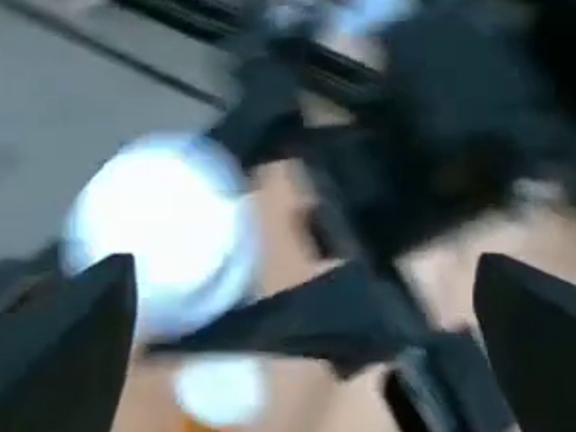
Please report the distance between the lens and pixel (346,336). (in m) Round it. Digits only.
0.20
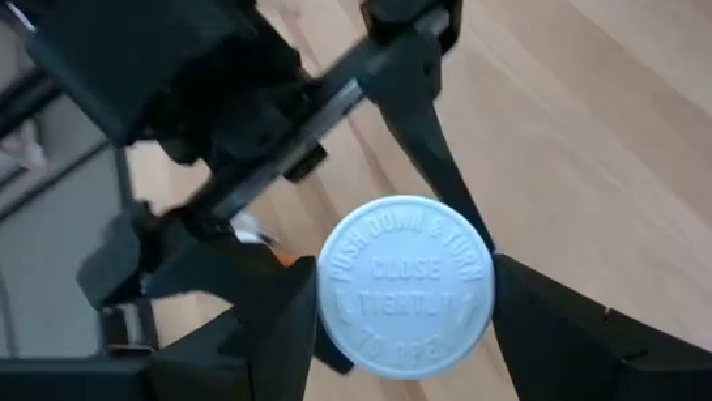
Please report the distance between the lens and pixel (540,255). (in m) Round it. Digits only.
0.26
